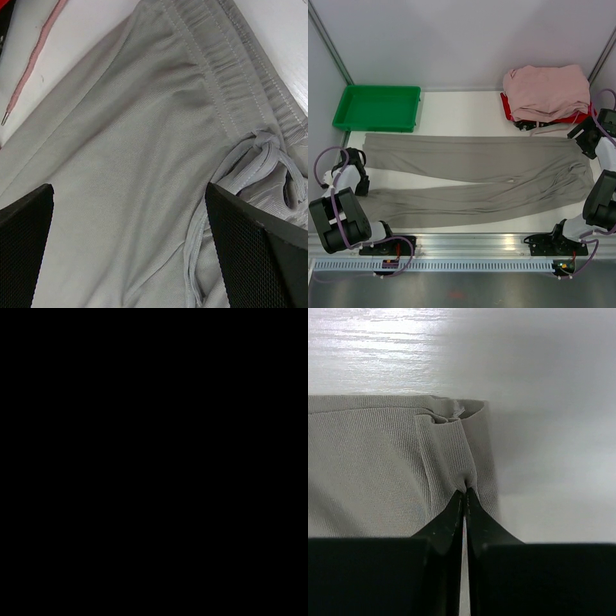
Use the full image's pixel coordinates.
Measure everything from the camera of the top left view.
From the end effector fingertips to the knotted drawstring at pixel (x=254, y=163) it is 9.8 centimetres.
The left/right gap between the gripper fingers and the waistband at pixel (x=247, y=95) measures 8.1 centimetres to the right.
